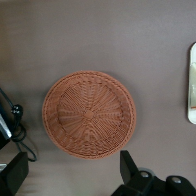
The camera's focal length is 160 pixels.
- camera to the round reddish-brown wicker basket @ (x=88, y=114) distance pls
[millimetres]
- about 528 mm
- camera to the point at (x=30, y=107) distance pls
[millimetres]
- about 549 mm
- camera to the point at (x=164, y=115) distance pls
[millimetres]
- about 535 mm
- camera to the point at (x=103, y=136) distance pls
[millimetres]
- about 546 mm
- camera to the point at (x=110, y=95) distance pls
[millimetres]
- about 508 mm
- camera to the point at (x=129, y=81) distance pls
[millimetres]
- about 512 mm
